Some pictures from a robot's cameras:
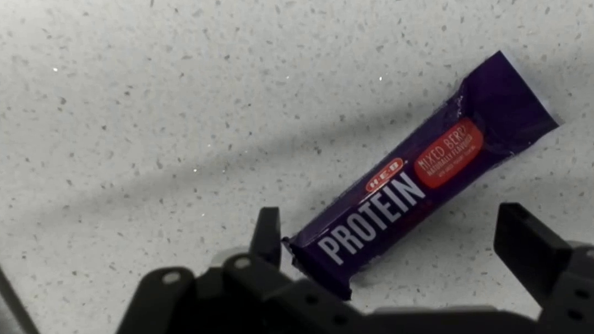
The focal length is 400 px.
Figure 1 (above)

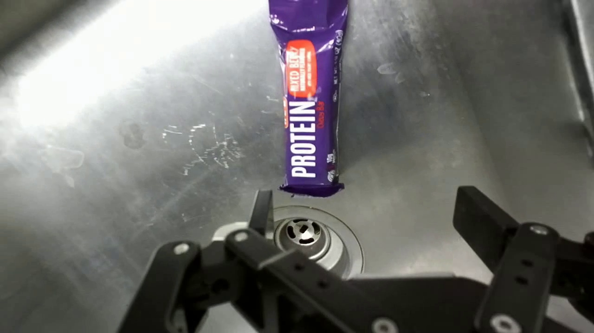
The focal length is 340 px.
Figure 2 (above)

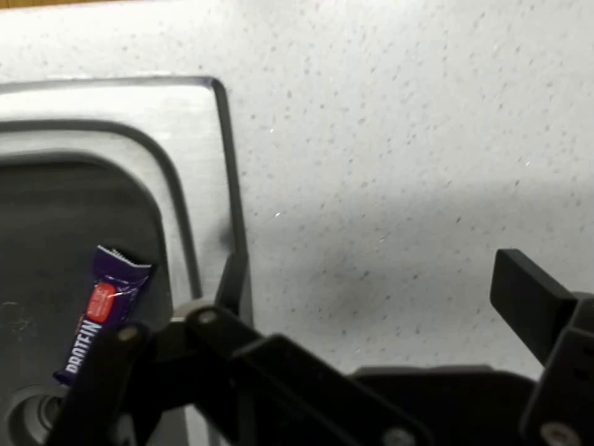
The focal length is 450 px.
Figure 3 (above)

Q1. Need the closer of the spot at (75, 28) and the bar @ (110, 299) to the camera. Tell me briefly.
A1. The spot at (75, 28).

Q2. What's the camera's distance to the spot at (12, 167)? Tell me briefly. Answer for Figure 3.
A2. Around 375 mm.

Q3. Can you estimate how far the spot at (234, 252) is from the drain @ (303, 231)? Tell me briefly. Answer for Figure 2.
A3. Best guess: 205 mm.

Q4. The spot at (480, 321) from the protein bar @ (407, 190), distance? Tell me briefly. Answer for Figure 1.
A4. Straight line: 106 mm.

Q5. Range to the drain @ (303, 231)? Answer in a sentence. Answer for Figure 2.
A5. It's roughly 307 mm from the lens.

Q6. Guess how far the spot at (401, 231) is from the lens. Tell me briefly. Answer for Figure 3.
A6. 281 mm.

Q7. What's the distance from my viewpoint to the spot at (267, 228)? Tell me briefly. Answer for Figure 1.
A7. Estimated at 139 mm.

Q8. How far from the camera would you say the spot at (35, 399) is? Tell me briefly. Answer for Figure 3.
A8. About 460 mm.

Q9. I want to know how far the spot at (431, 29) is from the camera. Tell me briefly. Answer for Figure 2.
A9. About 219 mm.

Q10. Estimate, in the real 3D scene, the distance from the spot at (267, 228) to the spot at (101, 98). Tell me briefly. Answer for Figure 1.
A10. Around 115 mm.

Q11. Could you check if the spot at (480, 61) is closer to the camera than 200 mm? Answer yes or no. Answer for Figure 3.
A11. No

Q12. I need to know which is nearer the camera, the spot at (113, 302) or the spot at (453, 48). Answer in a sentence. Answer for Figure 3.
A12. The spot at (453, 48) is nearer the lens.

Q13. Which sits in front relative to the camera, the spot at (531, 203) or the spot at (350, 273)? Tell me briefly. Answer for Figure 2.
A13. Should be the spot at (531, 203).

